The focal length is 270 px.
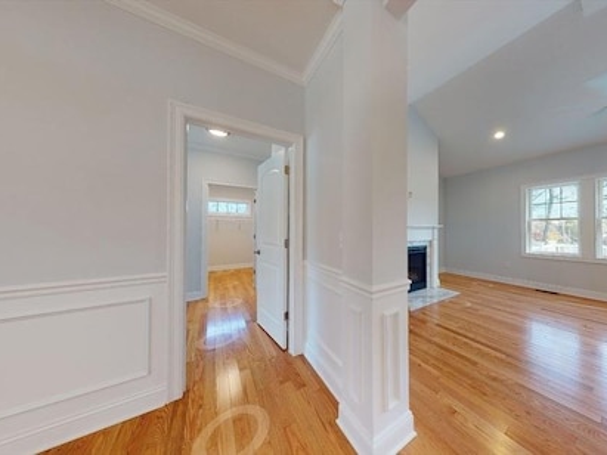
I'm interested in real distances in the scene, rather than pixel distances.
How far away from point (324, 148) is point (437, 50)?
198 cm

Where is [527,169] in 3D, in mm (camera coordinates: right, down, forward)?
(4547, -1164, 4573)

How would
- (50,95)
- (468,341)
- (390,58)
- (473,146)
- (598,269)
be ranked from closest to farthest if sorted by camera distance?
(390,58), (50,95), (468,341), (598,269), (473,146)

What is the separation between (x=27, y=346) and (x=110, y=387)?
0.46m

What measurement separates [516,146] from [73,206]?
602cm

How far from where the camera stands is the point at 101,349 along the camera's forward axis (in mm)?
1810

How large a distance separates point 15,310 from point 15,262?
249 mm

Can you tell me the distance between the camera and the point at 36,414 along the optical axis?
1.68 metres

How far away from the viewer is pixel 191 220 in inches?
188

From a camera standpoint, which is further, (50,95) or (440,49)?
(440,49)

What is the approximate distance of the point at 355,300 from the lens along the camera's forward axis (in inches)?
56.4

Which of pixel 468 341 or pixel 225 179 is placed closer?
pixel 468 341

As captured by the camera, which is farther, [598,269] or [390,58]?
[598,269]

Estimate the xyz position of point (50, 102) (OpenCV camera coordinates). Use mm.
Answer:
(-1292, -668, 1703)

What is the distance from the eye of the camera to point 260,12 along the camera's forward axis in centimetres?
183

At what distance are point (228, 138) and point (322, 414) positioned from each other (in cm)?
397

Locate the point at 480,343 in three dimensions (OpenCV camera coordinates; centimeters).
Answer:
(183, 117, 240)

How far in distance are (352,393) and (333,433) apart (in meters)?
0.26

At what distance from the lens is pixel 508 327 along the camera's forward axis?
2.72 meters

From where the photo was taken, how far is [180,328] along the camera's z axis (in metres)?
2.02

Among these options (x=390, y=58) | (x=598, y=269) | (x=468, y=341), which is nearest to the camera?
(x=390, y=58)

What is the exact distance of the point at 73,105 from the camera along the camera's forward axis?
5.72 ft

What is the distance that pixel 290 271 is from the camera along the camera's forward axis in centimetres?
254
